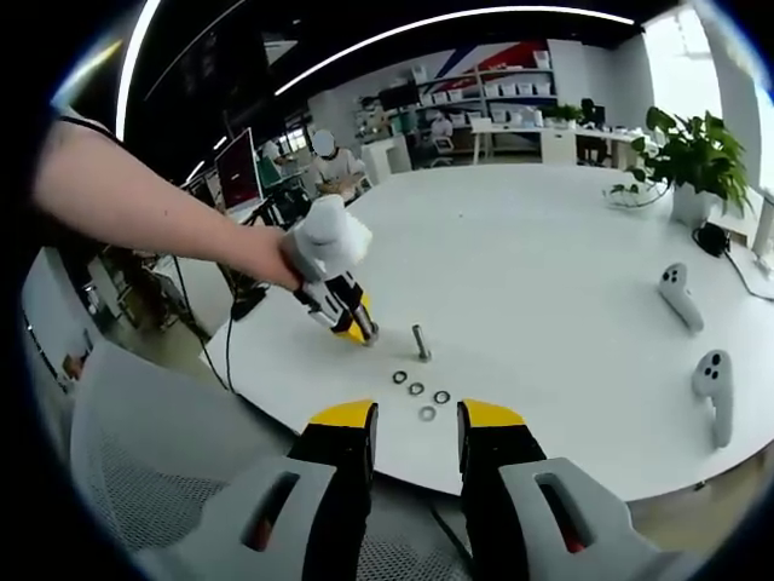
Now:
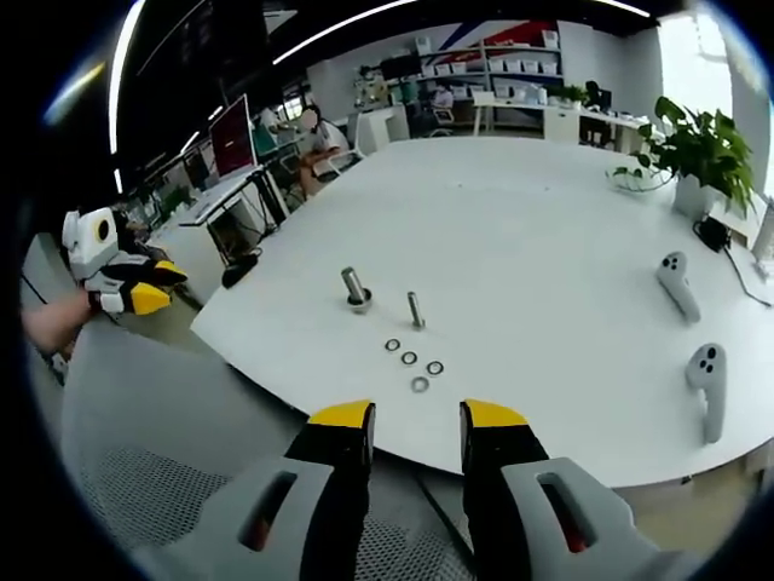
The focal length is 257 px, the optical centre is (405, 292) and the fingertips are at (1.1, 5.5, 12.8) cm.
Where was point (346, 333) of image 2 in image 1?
[354, 366]
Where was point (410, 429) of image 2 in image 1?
[419, 455]
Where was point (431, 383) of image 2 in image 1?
[438, 411]
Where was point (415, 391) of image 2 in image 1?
[422, 419]
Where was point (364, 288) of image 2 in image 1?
[371, 322]
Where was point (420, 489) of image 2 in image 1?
[430, 513]
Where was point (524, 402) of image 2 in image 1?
[529, 415]
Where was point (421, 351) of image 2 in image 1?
[428, 382]
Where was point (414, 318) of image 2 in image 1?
[420, 350]
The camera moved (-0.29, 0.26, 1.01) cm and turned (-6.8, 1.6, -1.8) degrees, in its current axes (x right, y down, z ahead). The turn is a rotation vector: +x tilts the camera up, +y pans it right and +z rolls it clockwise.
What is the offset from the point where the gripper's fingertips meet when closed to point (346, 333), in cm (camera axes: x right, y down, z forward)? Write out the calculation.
Same point in image 1: (354, 366)
Lens distortion: small
Corrected for the turn = (354, 366) rotated by (6.8, -1.6, 1.8) degrees = (346, 333)
Parallax in x = 346 - 346 = 0 px, too small to triangulate
Depth ≈ 34.2 cm
Right of the camera ≈ -8.0 cm
Down from the camera ≈ 5.7 cm
Offset = (right, down, depth) - fingertips = (-8.0, 5.7, 34.2) - (1.1, 5.5, 12.8) = (-9.1, 0.2, 21.4) cm
Between the fingers? no
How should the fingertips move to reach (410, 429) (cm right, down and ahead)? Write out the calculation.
Same point in image 1: (419, 455)
Lens distortion: too large to triangulate
Depth ≈ 23.3 cm
Right of the camera ≈ 0.6 cm
Down from the camera ≈ 13.8 cm
Offset = (right, down, depth) - fingertips = (0.6, 13.8, 23.3) - (1.1, 5.5, 12.8) = (-0.5, 8.3, 10.5) cm
Between the fingers? no
